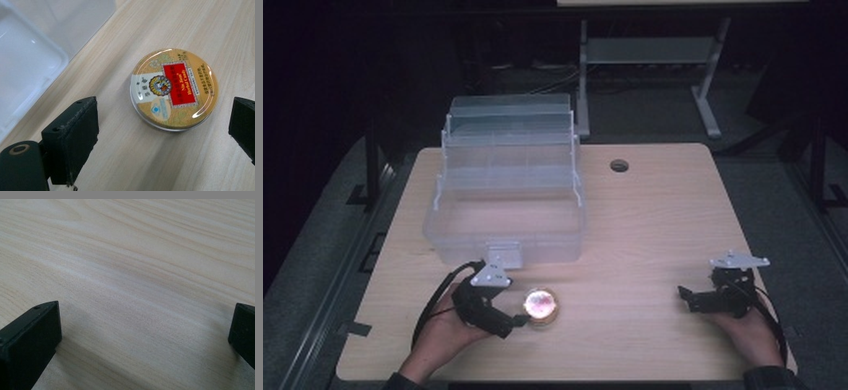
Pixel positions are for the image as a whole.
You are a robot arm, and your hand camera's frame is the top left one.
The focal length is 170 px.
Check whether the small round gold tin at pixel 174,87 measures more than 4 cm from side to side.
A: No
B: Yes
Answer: B
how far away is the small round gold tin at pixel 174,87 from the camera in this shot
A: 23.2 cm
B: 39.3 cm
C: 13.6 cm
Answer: C
